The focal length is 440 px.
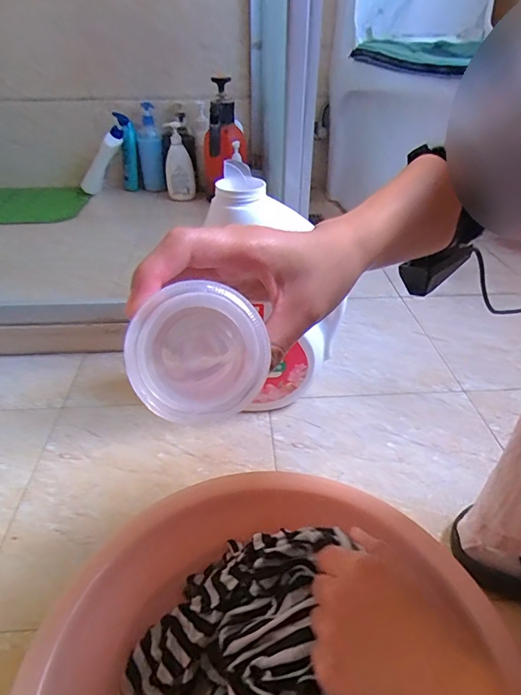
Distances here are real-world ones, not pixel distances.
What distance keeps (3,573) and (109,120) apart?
4.884 ft

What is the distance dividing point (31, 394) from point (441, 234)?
611 mm

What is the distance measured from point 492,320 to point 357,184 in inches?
31.44

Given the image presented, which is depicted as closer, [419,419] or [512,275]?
[419,419]

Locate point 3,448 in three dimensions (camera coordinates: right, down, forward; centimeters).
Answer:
(-34.1, 13.4, 58.7)

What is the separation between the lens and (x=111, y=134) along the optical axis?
4.590 ft

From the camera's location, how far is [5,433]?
610 millimetres

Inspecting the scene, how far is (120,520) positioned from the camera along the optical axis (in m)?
0.50

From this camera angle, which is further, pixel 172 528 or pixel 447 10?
pixel 447 10

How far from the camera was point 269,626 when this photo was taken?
1.015ft

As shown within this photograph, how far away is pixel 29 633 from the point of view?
1.327 ft

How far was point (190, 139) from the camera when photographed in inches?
54.70

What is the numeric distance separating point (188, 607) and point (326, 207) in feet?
4.41

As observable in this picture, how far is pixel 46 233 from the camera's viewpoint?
122.0 cm

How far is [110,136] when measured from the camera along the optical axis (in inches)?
55.40

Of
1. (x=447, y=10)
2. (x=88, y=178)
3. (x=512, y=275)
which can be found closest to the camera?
(x=512, y=275)

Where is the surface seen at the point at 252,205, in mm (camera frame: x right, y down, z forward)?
(-9, -160, 501)

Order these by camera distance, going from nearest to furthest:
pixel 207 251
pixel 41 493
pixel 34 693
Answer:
pixel 207 251 < pixel 34 693 < pixel 41 493

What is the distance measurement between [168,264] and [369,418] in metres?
0.50

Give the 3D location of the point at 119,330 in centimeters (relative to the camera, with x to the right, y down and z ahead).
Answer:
(-23.1, -2.8, 72.5)

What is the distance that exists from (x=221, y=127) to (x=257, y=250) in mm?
1195

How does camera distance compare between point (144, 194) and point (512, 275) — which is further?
point (144, 194)

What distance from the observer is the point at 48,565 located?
456 mm
